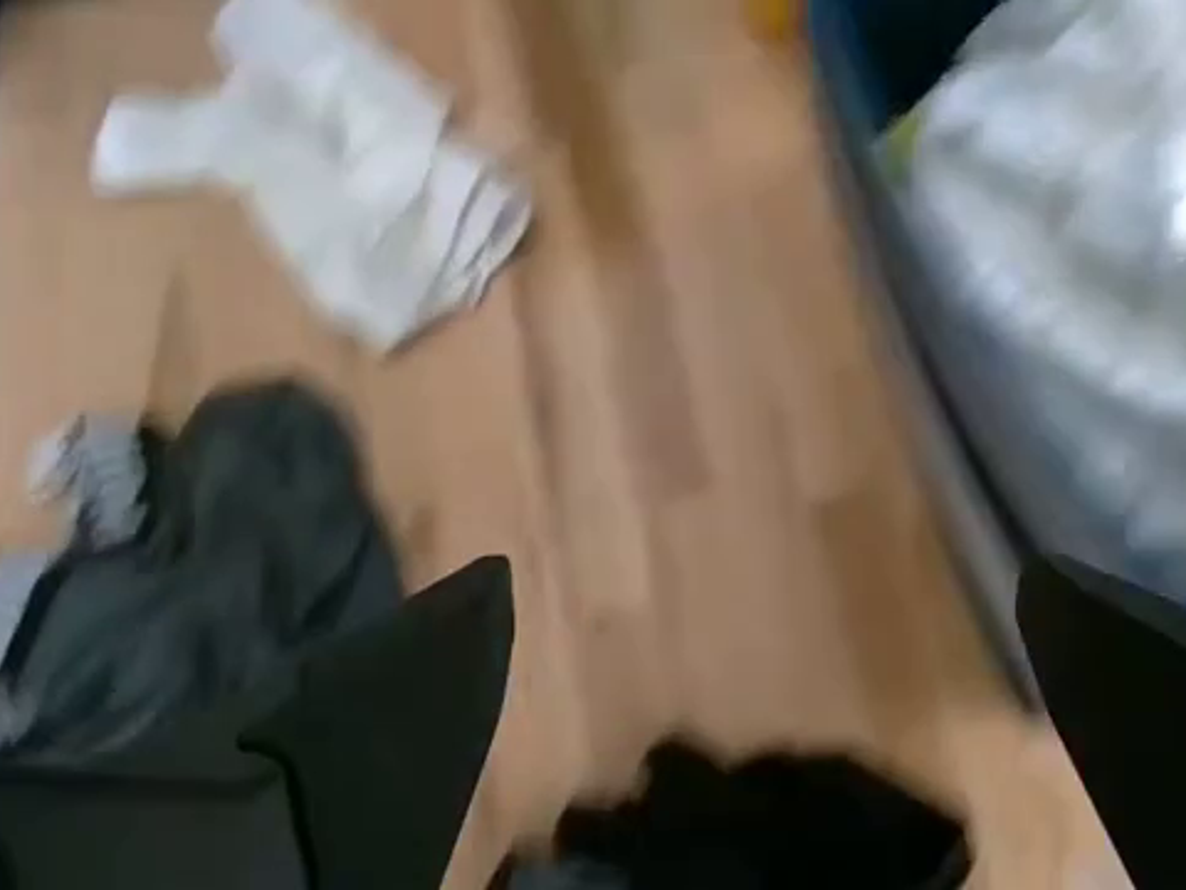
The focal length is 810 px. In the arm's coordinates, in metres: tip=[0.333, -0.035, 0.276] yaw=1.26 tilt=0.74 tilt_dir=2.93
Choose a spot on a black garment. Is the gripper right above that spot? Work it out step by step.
Black garment: at (784, 824)
Going straight down, the gripper lands at: (784, 707)
Error right in the picture ~ -0.001 m
Error up in the picture ~ -0.049 m
Picture right, in the arm's axes = (cos(yaw), sin(yaw)) = (cos(1.26), sin(1.26)) = (0.306, 0.952)
Picture up, in the arm's axes = (-sin(yaw), cos(yaw)) = (-0.952, 0.306)
Move = error right * picture right + error up * picture up = -0.001 * (0.306, 0.952) + (-0.049) * (-0.952, 0.306) = (0.046, -0.016) m
New position = tip + move = (0.333, -0.035) + (0.046, -0.016) = (0.379, -0.051) m
Distance to move = sqrt(0.046**2 + (-0.016)**2) = 0.049 m
Lined up (within 0.02 m)? 0.049 >= 0.02, so no
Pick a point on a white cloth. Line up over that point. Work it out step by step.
White cloth: at (389, 218)
Going straight down, the gripper lands at: (784, 707)
Error right in the picture ~ -0.210 m
Error up in the picture ~ 0.256 m
Picture right, in the arm's axes = (cos(yaw), sin(yaw)) = (cos(1.26), sin(1.26)) = (0.306, 0.952)
Picture up, in the arm's axes = (-sin(yaw), cos(yaw)) = (-0.952, 0.306)
Move = error right * picture right + error up * picture up = -0.210 * (0.306, 0.952) + 0.256 * (-0.952, 0.306) = (-0.308, -0.122) m
New position = tip + move = (0.333, -0.035) + (-0.308, -0.122) = (0.025, -0.157) m
Distance to move = sqrt((-0.308)**2 + (-0.122)**2) = 0.331 m
Already lined up (within 0.02 m)? 0.331 >= 0.02, so no
